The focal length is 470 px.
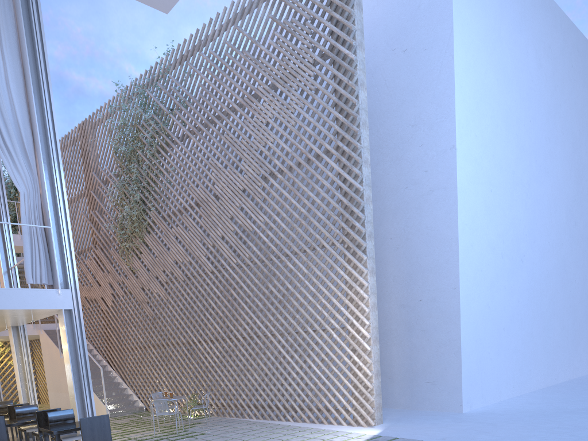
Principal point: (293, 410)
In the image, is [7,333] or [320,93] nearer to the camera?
[320,93]

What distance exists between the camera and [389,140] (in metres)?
4.83

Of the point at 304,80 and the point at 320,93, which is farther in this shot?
the point at 320,93

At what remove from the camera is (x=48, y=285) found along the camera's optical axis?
4.07 m

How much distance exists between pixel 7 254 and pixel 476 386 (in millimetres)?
5323

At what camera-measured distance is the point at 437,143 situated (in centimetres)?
446

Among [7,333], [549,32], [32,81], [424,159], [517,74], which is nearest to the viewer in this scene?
[32,81]

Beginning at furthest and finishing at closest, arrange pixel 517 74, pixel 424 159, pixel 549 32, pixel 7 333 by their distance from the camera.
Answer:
pixel 7 333 → pixel 549 32 → pixel 517 74 → pixel 424 159

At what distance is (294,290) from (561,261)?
3973 millimetres

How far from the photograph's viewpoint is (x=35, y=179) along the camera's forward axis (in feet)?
12.8

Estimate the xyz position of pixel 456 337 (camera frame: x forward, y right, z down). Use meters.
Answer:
(4.62, 1.59, -0.71)

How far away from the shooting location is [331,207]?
5.51 m

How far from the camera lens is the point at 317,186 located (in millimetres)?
4247

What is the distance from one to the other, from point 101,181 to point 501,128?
517 centimetres

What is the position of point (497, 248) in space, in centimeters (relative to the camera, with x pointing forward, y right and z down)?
(500, 215, -171)

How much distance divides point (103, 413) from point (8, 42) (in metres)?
3.98

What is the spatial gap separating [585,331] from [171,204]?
6.12 metres

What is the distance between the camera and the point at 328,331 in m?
4.42

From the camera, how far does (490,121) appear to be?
15.6 feet

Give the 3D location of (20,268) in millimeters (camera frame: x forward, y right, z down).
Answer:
(9022, -5225, -2712)

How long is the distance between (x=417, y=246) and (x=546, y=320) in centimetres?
239

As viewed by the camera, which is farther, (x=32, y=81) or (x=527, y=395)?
(x=527, y=395)

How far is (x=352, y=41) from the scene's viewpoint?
3.81 m
